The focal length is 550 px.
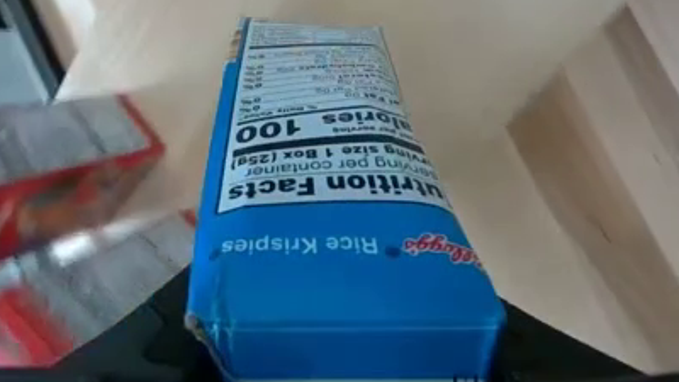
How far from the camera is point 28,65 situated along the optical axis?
1.608 ft

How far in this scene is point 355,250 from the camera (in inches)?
2.83

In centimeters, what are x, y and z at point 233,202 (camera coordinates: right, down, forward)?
(-1.6, 0.2, 8.1)

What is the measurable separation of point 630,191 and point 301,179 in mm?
309

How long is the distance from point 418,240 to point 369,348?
17 mm

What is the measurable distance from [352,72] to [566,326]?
1.016ft

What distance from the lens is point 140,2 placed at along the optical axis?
26.6cm

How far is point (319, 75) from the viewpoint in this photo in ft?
0.383

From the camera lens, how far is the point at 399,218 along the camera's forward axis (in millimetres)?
78

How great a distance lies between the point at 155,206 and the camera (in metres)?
0.290

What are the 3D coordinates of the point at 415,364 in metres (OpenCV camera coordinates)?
(0.008, 0.019, 0.065)

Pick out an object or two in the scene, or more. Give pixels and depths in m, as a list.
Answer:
- blue cereal box (350, 245): 0.072 m

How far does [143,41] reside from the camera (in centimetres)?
27.0

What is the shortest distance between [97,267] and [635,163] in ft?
0.976

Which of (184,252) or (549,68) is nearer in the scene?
(549,68)

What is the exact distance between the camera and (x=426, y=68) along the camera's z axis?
0.225 meters

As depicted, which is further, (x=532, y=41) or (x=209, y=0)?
(x=209, y=0)

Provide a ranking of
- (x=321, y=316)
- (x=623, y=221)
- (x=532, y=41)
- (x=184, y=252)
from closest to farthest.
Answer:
(x=321, y=316), (x=532, y=41), (x=184, y=252), (x=623, y=221)
